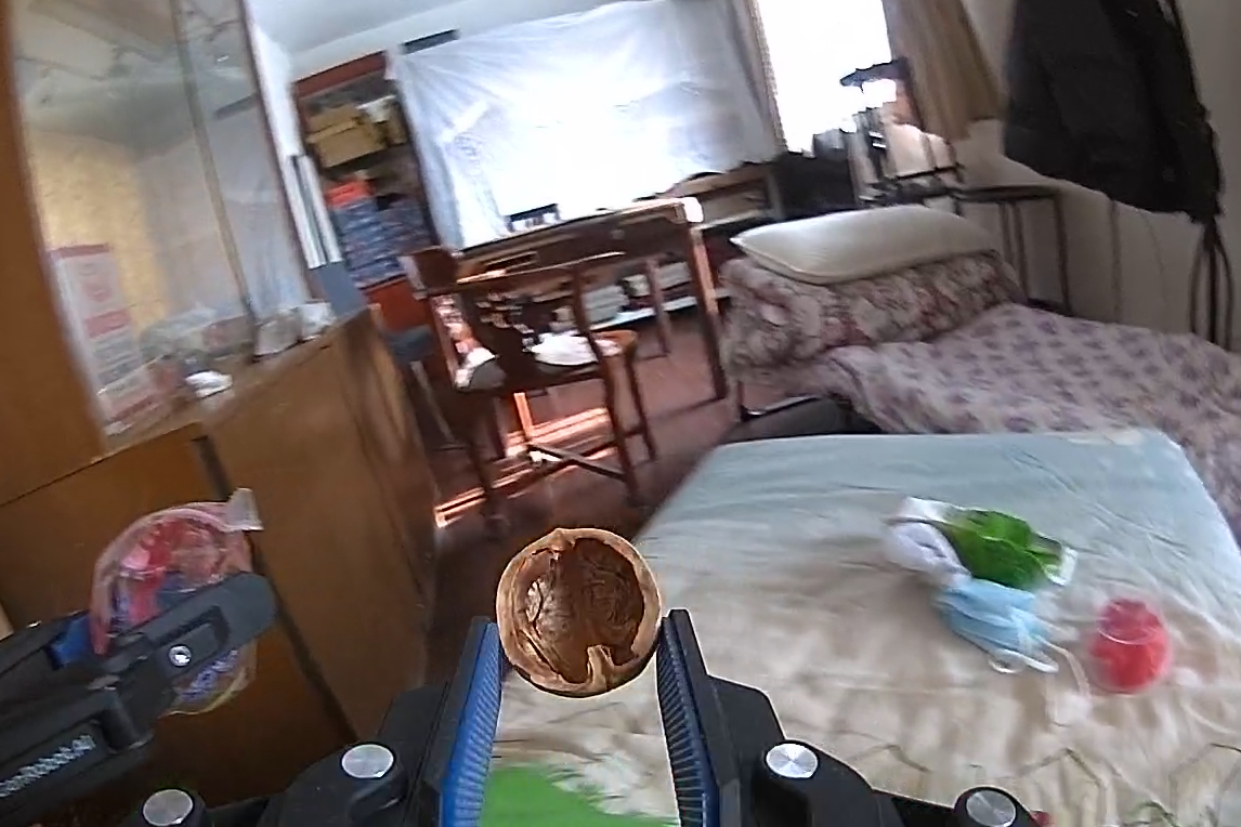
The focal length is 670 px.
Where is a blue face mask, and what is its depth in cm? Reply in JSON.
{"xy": [997, 616], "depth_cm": 31.5}
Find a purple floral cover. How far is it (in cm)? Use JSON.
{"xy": [1040, 367], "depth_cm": 120.2}
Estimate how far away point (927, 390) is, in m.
1.110
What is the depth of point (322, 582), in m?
0.896
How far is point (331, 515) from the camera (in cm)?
101.9
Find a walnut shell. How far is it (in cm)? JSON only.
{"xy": [576, 602], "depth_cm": 13.0}
